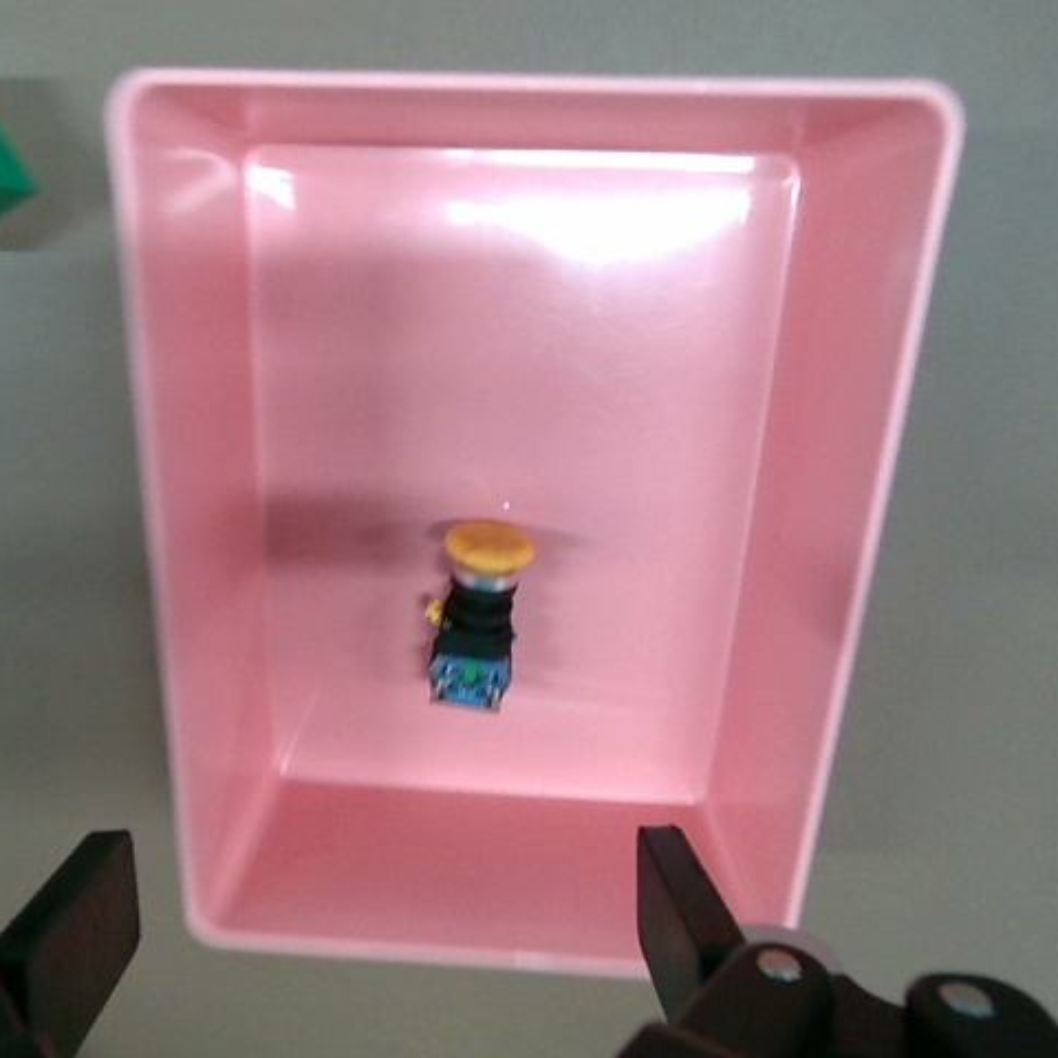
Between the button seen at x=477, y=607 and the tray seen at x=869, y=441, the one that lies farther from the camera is the button.
